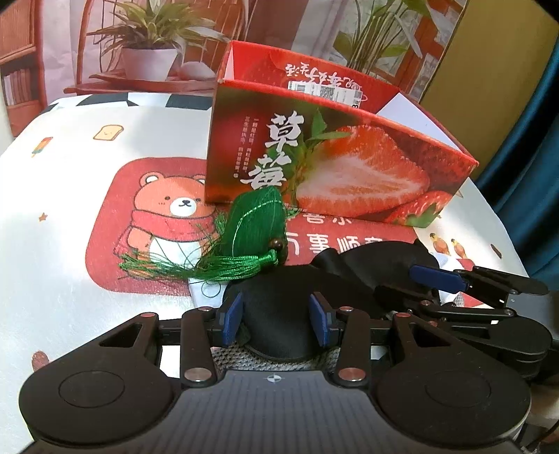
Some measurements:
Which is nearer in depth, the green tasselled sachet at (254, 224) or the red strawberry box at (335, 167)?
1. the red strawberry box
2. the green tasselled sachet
2.
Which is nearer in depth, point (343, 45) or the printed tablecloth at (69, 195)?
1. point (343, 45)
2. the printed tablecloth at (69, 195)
2.
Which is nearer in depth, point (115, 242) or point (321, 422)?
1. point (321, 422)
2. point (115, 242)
1.
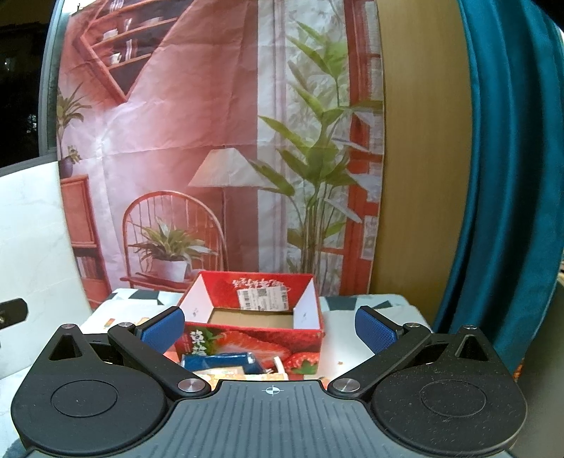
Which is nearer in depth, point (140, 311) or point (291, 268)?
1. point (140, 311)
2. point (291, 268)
1.
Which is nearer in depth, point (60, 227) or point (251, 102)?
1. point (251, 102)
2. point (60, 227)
1.
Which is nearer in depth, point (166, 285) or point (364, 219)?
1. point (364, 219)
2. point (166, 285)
1.
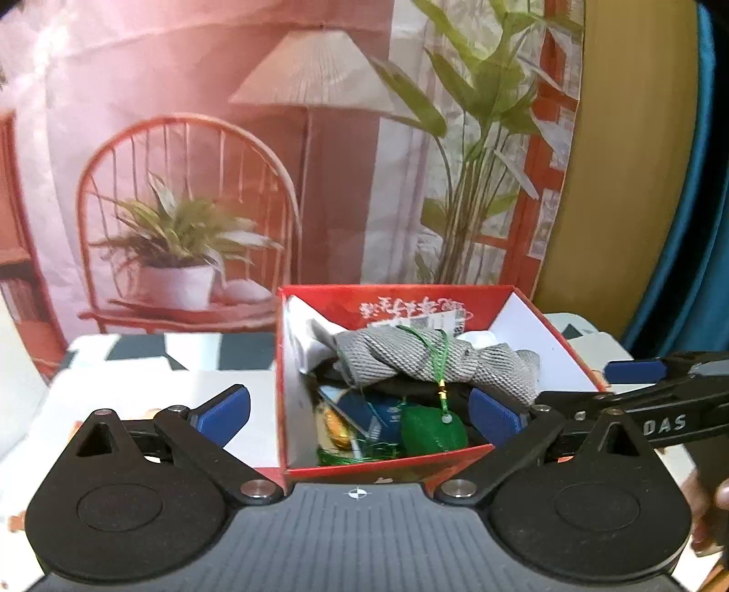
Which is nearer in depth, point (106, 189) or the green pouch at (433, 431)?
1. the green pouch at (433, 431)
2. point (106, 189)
1.
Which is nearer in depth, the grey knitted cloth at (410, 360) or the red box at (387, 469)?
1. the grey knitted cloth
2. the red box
2.
